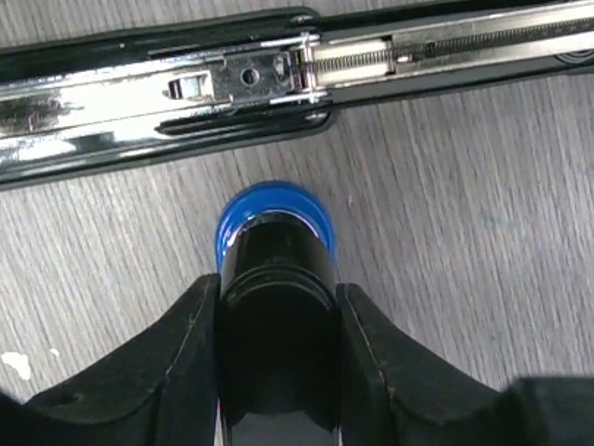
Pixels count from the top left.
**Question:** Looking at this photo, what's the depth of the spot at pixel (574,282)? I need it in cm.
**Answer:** Roughly 19.2 cm.

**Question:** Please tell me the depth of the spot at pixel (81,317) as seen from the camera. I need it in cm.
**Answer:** Roughly 18.4 cm.

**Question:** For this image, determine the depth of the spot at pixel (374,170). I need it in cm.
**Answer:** Roughly 18.1 cm.

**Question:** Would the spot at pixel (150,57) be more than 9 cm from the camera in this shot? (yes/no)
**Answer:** Yes.

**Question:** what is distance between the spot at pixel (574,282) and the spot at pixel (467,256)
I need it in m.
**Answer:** Roughly 0.038 m.

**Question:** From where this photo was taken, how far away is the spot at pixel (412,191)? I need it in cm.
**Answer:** Roughly 18.3 cm.

